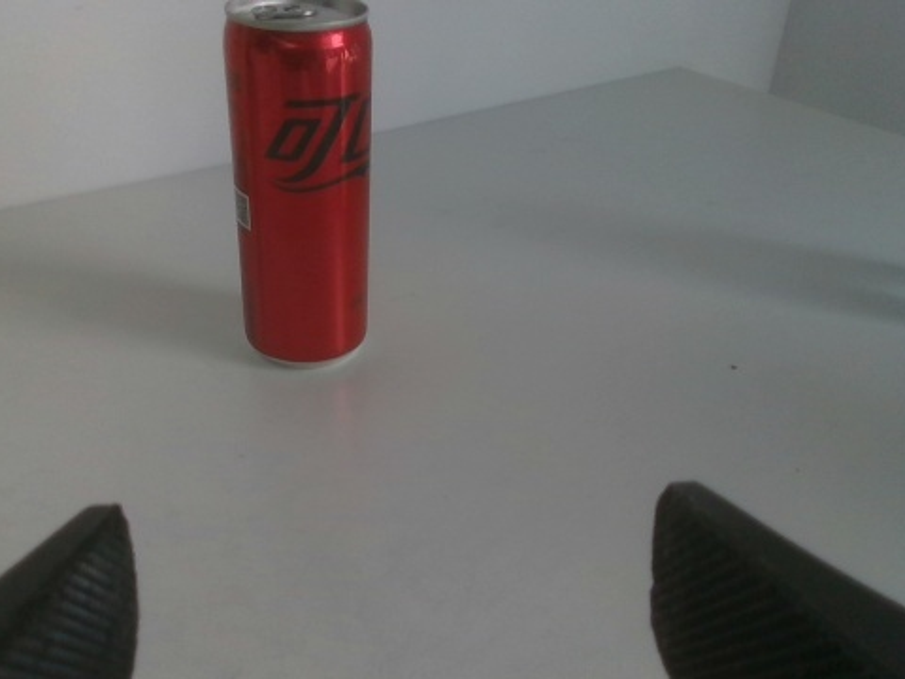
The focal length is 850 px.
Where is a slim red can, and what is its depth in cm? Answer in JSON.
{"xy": [296, 44], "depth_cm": 29.0}
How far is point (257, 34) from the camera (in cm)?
29.1
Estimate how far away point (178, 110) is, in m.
0.553
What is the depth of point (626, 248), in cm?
50.8
